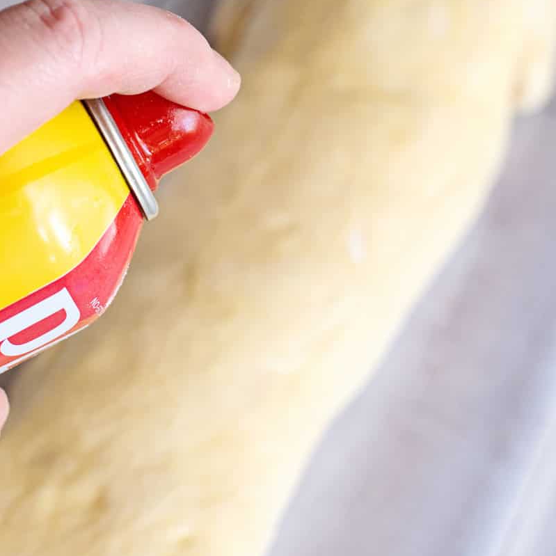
Q1. Depth of the red nozzle at pixel x=159, y=131 from the viewer? Answer in meters.
A1. 0.376 metres

